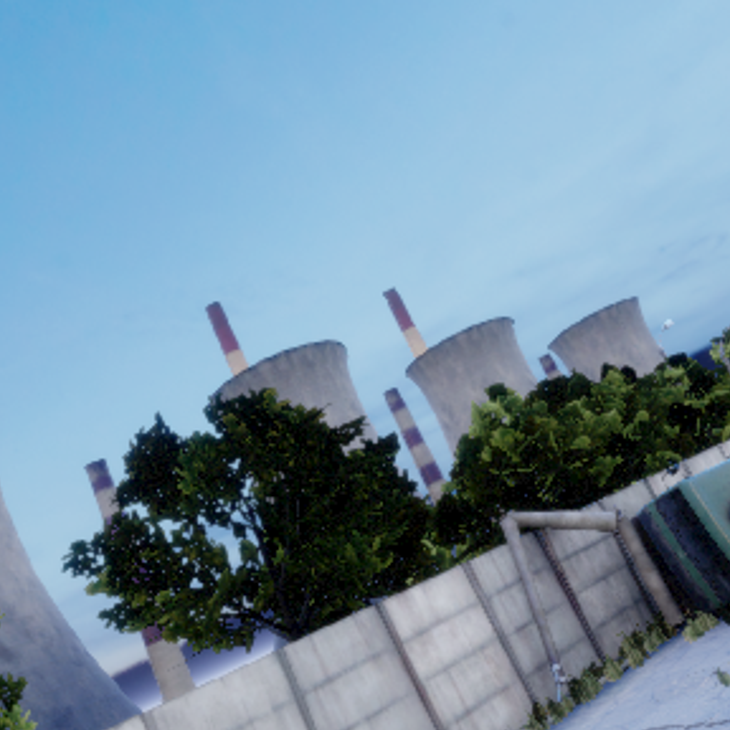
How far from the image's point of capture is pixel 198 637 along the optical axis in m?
19.1

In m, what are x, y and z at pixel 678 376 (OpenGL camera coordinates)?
(13.63, -0.65, -36.55)

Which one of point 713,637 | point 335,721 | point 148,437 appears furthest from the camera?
point 148,437

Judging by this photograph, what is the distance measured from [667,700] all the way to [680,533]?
6.02 metres

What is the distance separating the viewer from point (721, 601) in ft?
64.8

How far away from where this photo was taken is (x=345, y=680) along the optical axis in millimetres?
16025

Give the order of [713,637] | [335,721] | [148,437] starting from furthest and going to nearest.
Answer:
[148,437], [713,637], [335,721]

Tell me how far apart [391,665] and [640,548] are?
7933 millimetres

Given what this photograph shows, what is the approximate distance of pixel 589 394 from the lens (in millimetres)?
31197

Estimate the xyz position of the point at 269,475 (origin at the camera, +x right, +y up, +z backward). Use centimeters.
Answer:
(-233, -270, -1917)

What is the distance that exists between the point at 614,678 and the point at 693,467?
11017 millimetres

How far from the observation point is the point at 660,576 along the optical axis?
20994 millimetres

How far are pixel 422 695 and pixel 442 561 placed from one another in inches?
1350

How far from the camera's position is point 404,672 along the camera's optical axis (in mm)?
16920

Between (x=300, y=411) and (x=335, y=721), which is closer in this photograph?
(x=335, y=721)

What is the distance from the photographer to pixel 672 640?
20382 mm

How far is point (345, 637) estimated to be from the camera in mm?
16552

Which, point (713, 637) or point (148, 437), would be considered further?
point (148, 437)

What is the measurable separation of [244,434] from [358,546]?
14.4 feet

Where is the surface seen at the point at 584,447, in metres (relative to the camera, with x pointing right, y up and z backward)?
(7.04, -2.79, -26.87)

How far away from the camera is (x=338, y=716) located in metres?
15.5

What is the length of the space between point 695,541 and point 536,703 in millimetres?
5826

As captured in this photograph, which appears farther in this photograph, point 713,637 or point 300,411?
point 300,411
